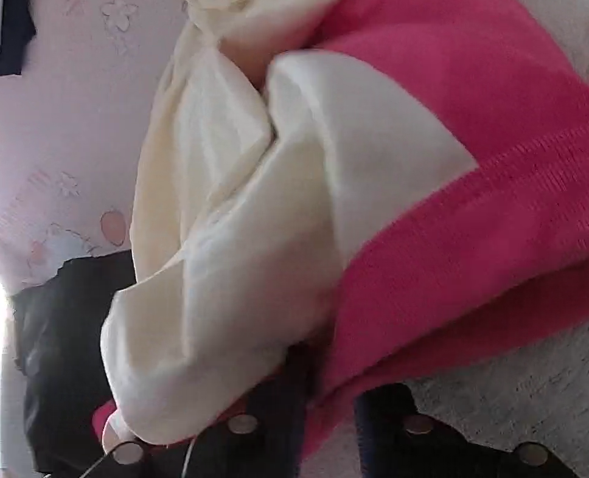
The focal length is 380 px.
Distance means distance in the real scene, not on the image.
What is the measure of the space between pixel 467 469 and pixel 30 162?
27.98 inches

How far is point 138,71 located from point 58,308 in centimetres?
30.4

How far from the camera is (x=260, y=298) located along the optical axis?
9.5 cm

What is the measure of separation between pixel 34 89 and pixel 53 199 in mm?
205

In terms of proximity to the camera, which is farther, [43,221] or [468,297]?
[43,221]

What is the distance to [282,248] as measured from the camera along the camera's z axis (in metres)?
0.09

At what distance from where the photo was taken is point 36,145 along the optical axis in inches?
20.04

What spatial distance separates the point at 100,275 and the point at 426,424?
0.36 metres

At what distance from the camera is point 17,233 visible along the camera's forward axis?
628 millimetres

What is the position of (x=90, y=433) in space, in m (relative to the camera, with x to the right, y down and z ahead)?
(-0.183, 0.165, 0.259)

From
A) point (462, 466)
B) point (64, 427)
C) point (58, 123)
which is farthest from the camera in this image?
point (58, 123)

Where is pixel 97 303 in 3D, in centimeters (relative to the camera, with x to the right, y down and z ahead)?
(-19.8, 6.2, 33.3)

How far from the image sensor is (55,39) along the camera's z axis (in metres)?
0.40

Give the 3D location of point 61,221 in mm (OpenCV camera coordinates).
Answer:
(-435, -36, 597)

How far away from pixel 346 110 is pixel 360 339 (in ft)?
0.18

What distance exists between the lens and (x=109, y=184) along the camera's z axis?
1.740ft

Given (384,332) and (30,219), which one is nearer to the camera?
(384,332)

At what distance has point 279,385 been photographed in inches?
3.62

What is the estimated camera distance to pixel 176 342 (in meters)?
0.10

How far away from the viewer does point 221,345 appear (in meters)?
0.10

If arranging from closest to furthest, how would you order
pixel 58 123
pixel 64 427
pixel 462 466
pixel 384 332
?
pixel 462 466, pixel 384 332, pixel 64 427, pixel 58 123

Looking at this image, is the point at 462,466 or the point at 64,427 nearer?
the point at 462,466

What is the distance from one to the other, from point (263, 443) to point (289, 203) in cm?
5.8
